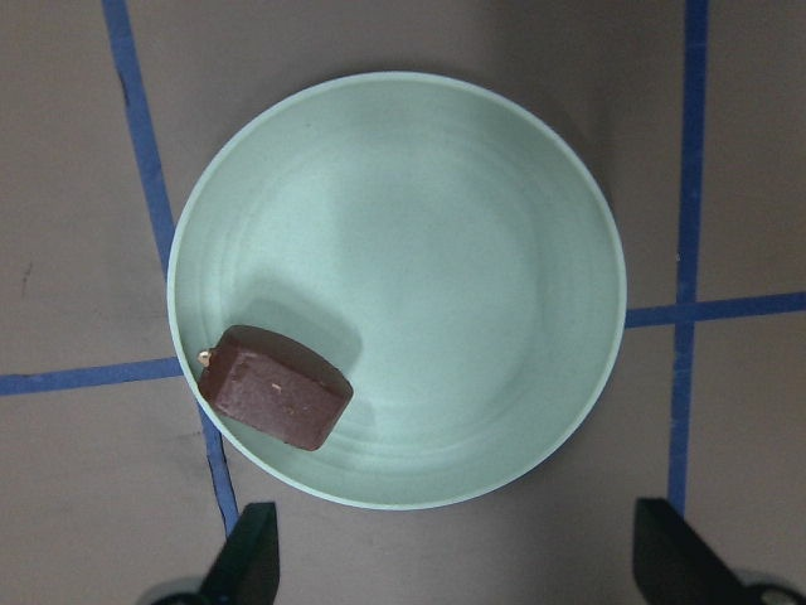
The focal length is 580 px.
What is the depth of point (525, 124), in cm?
23.4
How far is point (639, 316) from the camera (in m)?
0.28
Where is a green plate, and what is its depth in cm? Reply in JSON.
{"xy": [398, 221], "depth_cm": 26.6}
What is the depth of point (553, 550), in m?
0.33
